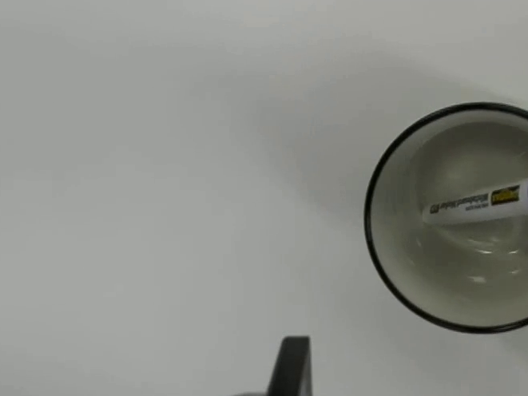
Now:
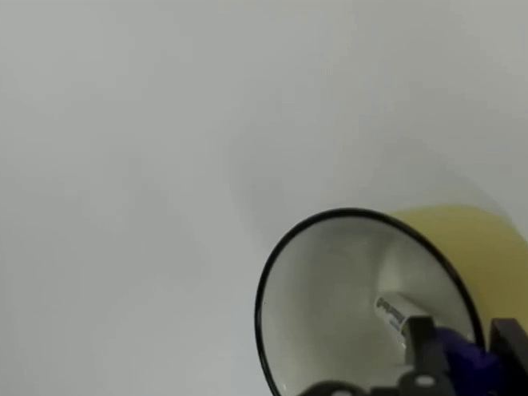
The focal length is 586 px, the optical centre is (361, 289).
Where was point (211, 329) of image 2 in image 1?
[270, 313]
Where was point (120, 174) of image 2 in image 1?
[139, 209]
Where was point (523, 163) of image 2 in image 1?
[503, 66]
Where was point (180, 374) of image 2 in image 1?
[253, 366]
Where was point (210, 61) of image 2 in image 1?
[196, 77]
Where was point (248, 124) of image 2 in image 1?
[249, 120]
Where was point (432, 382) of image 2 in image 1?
on the gripper
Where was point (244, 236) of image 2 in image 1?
[275, 220]
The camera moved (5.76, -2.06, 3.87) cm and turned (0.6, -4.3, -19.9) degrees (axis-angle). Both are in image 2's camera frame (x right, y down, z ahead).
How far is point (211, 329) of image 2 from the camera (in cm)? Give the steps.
Same point in image 1: (270, 313)
Lens distortion: small
Corrected for the turn = (270, 313) rotated by (-0.6, 4.3, 19.9) degrees = (310, 294)
Parallax in x = 310 - 211 = 99 px
Pixels from centre = 310 - 361 = -51 px
Depth = (focal length · move right - pixels from centre · move ahead) / parallax = (586 · 5.76 - (-51) · 3.87) / 99 = (3375.36 - (-197.37)) / 99 = 3572.73 / 99 = 36.1 cm
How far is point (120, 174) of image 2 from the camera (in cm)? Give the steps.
Same point in image 1: (139, 209)
Lens distortion: small
Corrected for the turn = (139, 209) rotated by (-0.6, 4.3, 19.9) degrees = (226, 155)
Parallax in x = 226 - 120 = 106 px
Pixels from centre = 226 - 361 = -135 px
Depth = (focal length · move right - pixels from centre · move ahead) / parallax = (586 · 5.76 - (-135) · 3.87) / 106 = (3375.36 - (-522.45)) / 106 = 3897.81 / 106 = 36.8 cm
